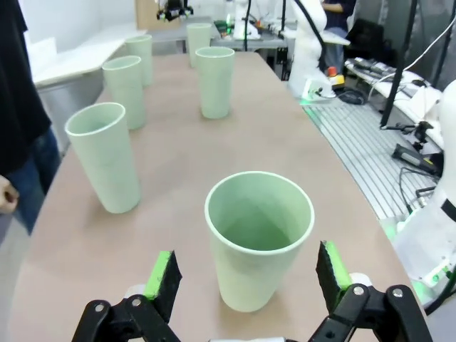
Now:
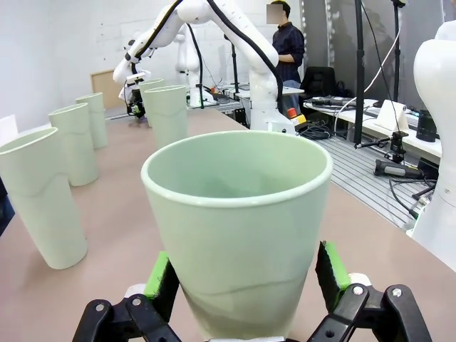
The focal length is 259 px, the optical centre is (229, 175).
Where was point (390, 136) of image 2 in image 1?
[416, 124]
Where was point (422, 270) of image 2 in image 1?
[385, 270]
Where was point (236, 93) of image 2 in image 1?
[282, 31]
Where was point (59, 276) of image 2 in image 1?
[115, 219]
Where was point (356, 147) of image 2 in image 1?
[381, 128]
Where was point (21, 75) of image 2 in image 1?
out of view
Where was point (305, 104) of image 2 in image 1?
[346, 64]
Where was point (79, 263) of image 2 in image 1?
[132, 210]
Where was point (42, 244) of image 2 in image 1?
[105, 196]
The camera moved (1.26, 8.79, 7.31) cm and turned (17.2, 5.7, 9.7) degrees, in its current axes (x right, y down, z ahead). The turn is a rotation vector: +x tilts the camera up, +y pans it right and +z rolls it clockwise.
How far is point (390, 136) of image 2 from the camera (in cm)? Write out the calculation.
Match in image 1: (416, 124)
Lens distortion: too large to triangulate
Depth ≈ 79.3 cm
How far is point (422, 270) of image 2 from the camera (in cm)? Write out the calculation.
Match in image 1: (385, 270)
Lens distortion: too large to triangulate
Depth ≈ 22.1 cm
